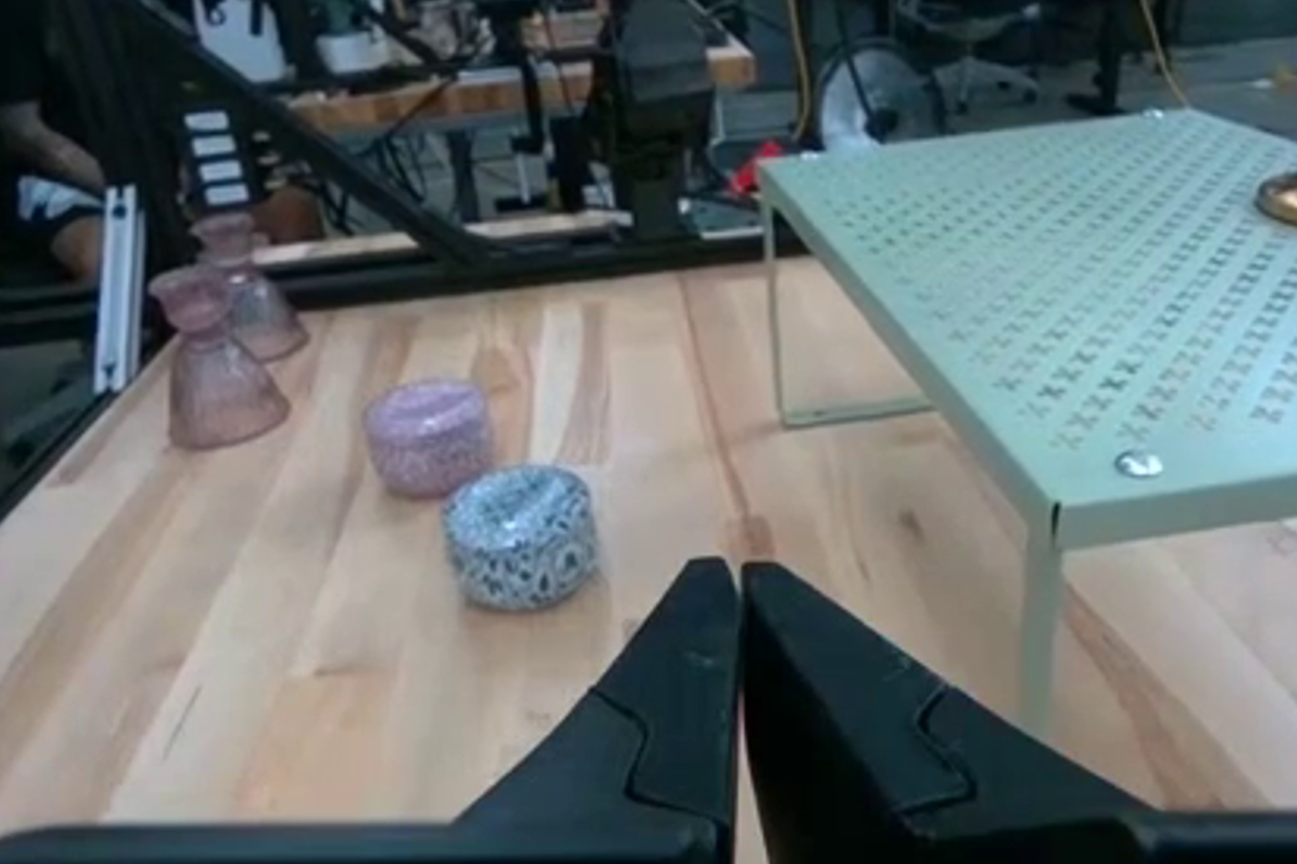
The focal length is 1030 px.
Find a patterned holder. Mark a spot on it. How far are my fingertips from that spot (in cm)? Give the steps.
Where the fingertips would meet: pixel (756, 614), depth ≈ 10.9 cm
Patterned holder: pixel (519, 513), depth ≈ 40.0 cm
Forward = object depth − fingertip depth = 40.0 − 10.9 = 29.1 cm
Right of the fingertips ≈ -6.4 cm
Down from the fingertips ≈ 1.0 cm
Distance = √(forward² + right² + down²) = √(29.1² + (-6.4)² + 1.0²) = 29.8 cm
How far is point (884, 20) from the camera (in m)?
4.226
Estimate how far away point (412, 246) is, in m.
0.798
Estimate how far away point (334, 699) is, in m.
0.374
